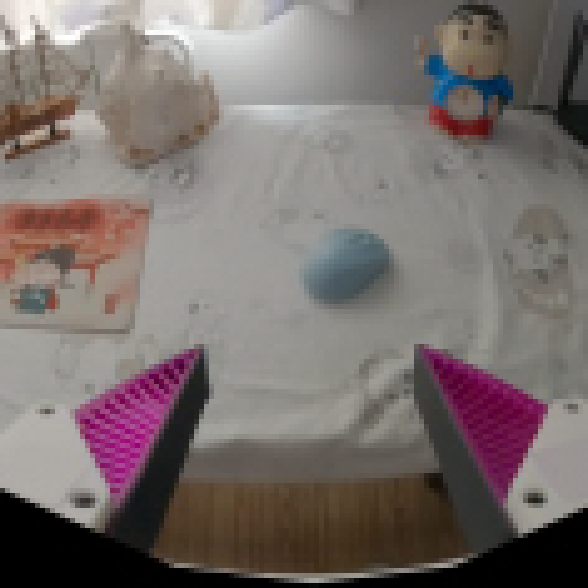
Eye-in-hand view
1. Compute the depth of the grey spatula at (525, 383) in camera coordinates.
I can't answer that: there isn't a grey spatula in the photo.
2. Give the 3D distance separating the spot at (460, 147) and the spot at (371, 7).
385 millimeters.
3. Which is at a greater distance from the camera, the spot at (426, 505) or the red-orange book?
The spot at (426, 505).
4. Can the camera see the table right now? (yes/no)
Yes.
5. what is distance between the spot at (535, 57) and the spot at (376, 505)
1173 millimeters.
